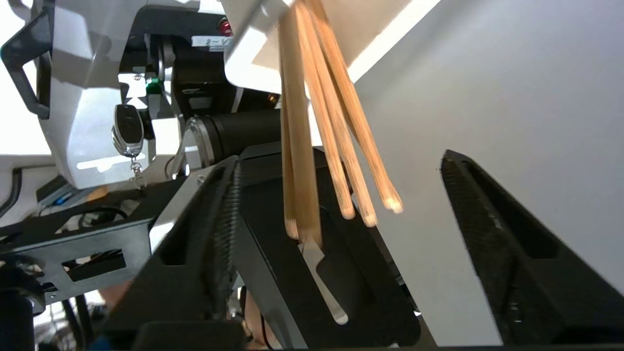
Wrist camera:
Question: depth of point (515, 126)
1) 0.144 m
2) 0.209 m
Answer: 1)

Question: Compute the depth of point (430, 88) in camera coordinates.
1) 0.171 m
2) 0.046 m
3) 0.024 m
4) 0.088 m
Answer: 1)

Question: What distance separates point (122, 39) from the camera?
1) 0.833 m
2) 1.580 m
3) 0.439 m
4) 0.232 m
Answer: 3)

